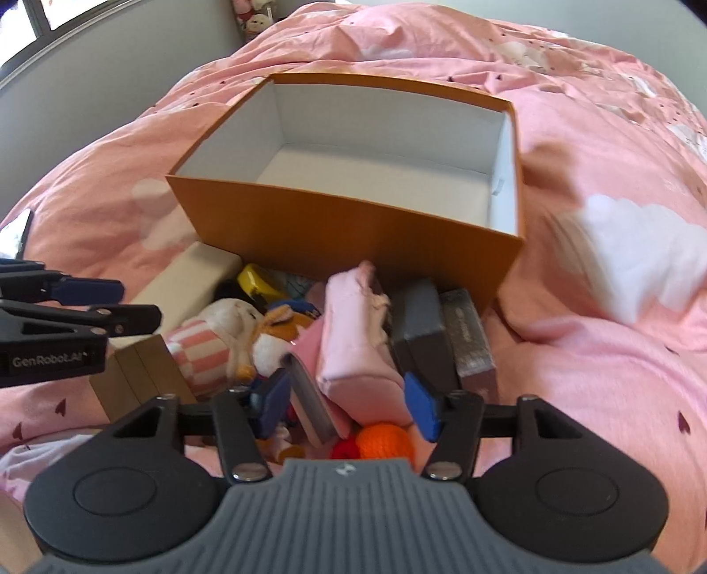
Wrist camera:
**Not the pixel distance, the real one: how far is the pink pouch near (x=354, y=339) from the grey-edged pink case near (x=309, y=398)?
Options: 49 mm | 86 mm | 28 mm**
49 mm

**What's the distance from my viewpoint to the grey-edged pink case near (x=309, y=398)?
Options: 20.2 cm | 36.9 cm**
20.2 cm

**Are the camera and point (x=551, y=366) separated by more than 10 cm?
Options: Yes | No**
Yes

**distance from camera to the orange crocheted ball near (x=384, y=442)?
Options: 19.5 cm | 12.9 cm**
19.5 cm

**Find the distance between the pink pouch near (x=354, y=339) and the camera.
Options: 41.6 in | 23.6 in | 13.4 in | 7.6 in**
7.6 in

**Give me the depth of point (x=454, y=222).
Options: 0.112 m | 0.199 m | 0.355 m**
0.199 m

